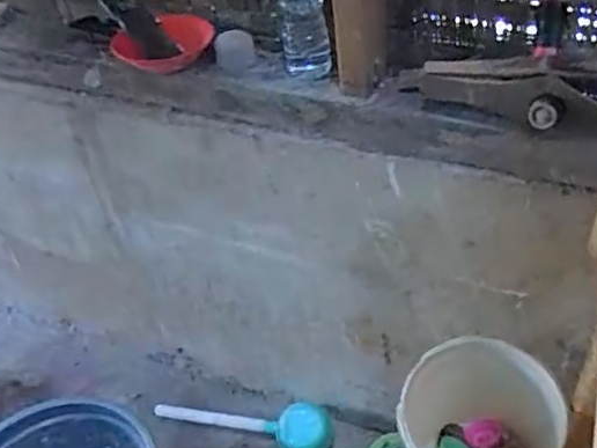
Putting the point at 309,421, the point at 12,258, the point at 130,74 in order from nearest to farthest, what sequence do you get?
the point at 130,74 → the point at 309,421 → the point at 12,258

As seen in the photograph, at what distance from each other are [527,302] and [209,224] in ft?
1.883

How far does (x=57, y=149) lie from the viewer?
4.123 ft

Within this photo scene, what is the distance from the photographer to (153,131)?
3.590 feet

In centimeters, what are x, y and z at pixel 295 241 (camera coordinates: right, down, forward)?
(-0.4, 3.0, 114.5)

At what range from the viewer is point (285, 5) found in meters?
0.904

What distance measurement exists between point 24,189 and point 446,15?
0.928m

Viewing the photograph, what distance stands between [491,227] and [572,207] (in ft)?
0.368

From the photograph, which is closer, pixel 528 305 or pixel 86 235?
pixel 528 305

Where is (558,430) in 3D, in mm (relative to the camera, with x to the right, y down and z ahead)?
(371, 294, 921)

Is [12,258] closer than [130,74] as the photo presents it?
No

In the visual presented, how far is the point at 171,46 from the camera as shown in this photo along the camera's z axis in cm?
112.4

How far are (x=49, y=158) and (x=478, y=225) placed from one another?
82.5cm

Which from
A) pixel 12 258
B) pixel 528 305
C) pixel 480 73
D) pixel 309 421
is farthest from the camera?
pixel 12 258

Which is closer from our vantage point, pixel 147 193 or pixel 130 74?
pixel 130 74

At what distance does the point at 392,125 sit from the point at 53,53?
625 millimetres

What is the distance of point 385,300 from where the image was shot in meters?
1.104

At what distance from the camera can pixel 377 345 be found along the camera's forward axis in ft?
3.996

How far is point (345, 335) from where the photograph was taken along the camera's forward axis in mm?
1242

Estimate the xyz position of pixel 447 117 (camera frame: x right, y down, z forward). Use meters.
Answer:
(0.192, -0.138, 0.837)

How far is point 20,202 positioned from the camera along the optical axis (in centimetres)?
140.4

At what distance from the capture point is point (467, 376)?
3.301 ft

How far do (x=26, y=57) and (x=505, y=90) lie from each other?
2.731 feet
